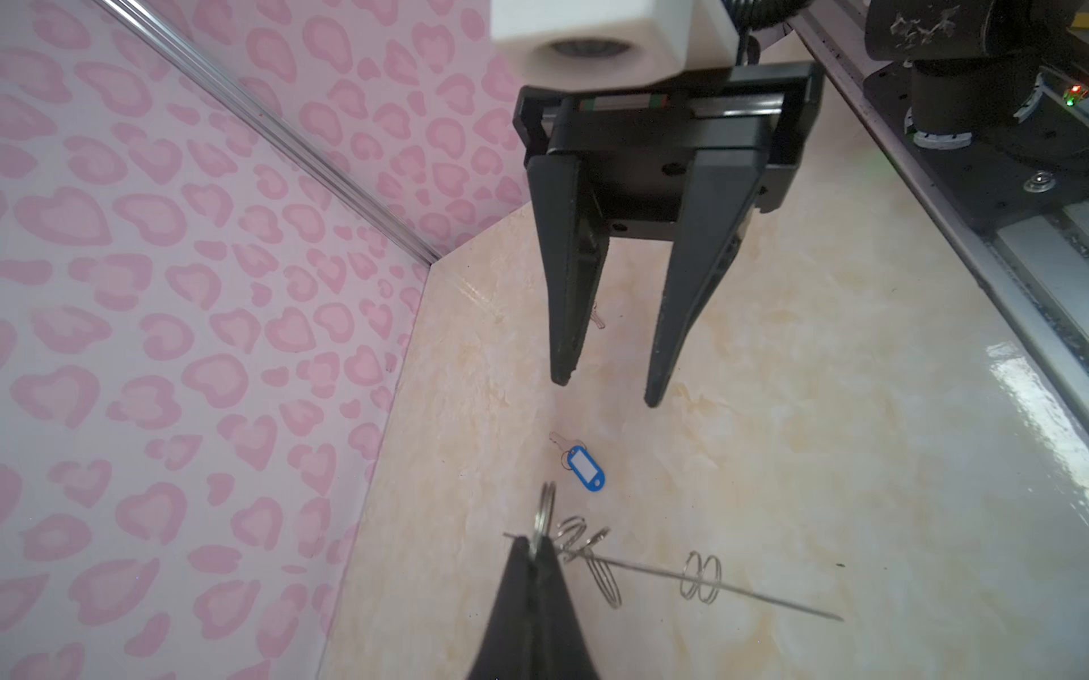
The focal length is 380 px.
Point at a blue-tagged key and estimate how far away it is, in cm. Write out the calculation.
Location: (587, 471)
Endpoints: (570, 449), (601, 488)
Size in pixels = √((601 − 570)² + (488 − 449)²) = 50 px
True size ≈ 4.7 cm
Depth = focal length × true size ÷ size in pixels = 380 × 4.7 ÷ 50 = 35.7 cm
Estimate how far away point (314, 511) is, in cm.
56.8
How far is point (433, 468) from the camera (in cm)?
53.2
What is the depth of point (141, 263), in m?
0.494
